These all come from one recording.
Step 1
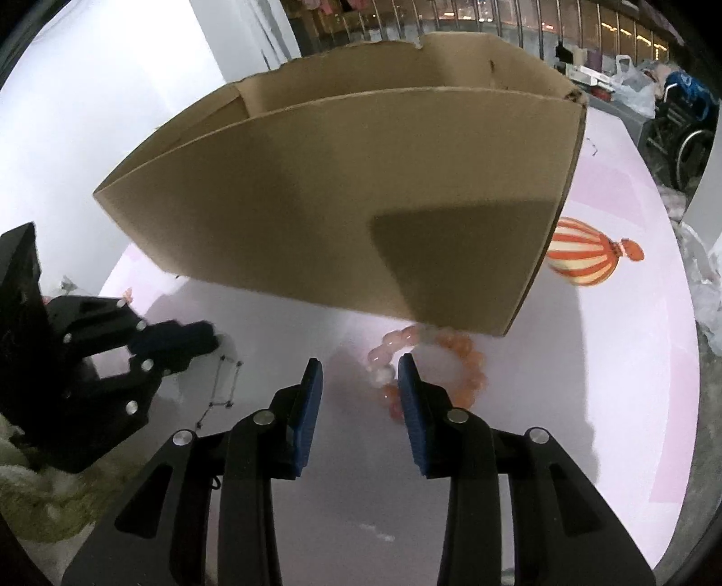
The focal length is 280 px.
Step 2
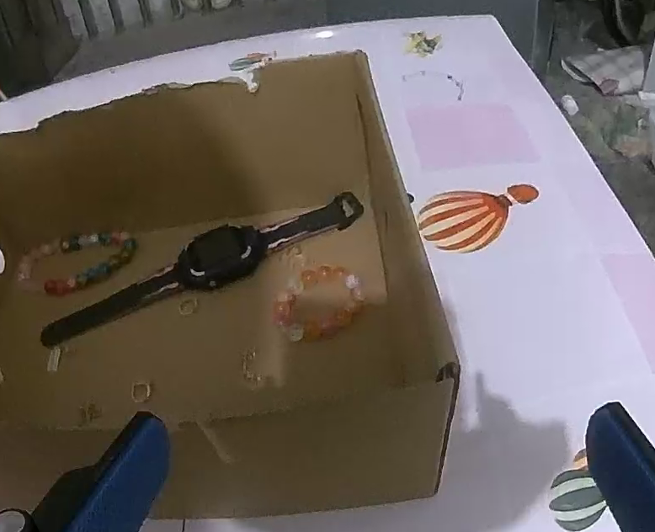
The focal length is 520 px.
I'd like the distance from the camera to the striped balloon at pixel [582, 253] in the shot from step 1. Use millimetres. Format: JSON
{"estimate_mm": 137}
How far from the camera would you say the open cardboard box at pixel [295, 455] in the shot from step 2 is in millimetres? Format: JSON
{"estimate_mm": 165}
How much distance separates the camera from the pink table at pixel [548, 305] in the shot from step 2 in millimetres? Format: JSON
{"estimate_mm": 288}
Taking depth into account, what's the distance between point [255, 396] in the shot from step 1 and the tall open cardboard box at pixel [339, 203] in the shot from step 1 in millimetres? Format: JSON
{"estimate_mm": 115}
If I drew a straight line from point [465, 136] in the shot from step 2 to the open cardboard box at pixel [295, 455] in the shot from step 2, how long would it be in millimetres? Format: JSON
{"estimate_mm": 323}
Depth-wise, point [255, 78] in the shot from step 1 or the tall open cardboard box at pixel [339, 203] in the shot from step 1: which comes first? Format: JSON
{"estimate": "tall open cardboard box at pixel [339, 203] in the shot from step 1"}
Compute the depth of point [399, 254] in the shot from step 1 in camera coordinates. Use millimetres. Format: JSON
{"estimate_mm": 96}
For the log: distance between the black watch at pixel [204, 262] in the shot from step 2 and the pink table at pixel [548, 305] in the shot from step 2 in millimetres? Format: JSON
{"estimate_mm": 214}
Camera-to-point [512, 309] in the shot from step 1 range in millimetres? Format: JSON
{"estimate_mm": 101}
